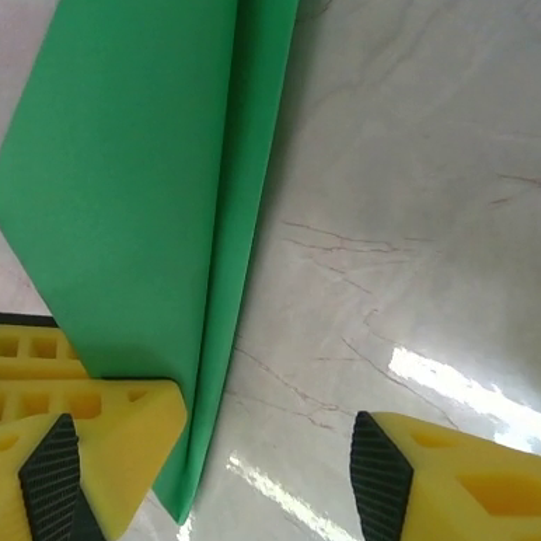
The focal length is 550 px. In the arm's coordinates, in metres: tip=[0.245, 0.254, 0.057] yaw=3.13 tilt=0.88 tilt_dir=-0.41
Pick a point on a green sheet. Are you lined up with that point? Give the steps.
Green sheet: at (122, 195)
Where the gripper would land if it went straight down: (376, 361)
Offset right in the picture ~ -0.038 m
Offset up in the picture ~ 0.040 m
Picture right, in the arm's axes = (cos(yaw), sin(yaw)) = (cos(3.13), sin(3.13)) = (-1.000, 0.012)
Picture up, in the arm's axes = (-sin(yaw), cos(yaw)) = (-0.012, -1.000)
Move = offset right * picture right + offset up * picture up = -0.038 * (-1.000, 0.012) + 0.040 * (-0.012, -1.000) = (0.038, -0.040) m
New position = tip + move = (0.245, 0.254) + (0.038, -0.040) = (0.283, 0.214) m
Length of the move = sqrt(0.038**2 + (-0.040)**2) = 0.055 m
Lined up (within 0.02 m)? 0.055 >= 0.02, so no
